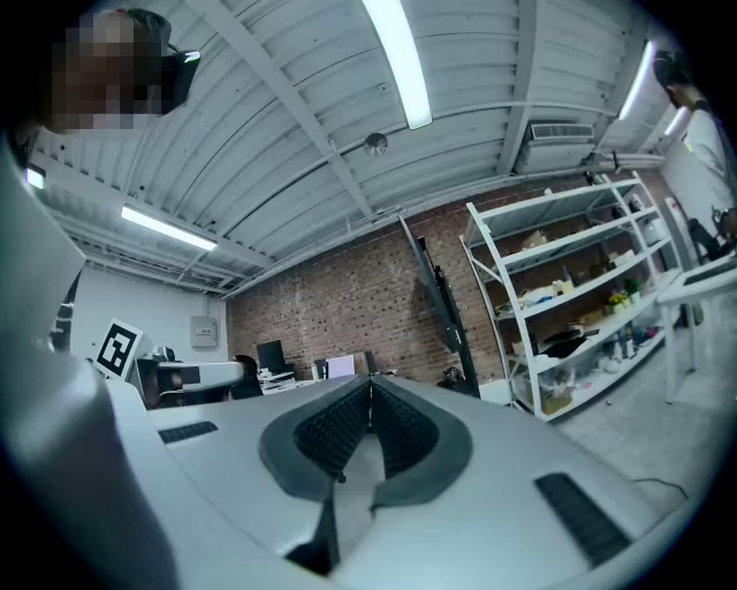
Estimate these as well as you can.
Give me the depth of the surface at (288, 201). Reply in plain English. That's 189 cm.
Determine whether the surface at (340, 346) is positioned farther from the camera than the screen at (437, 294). Yes.
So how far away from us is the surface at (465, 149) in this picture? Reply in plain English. Somewhere near 155 cm.
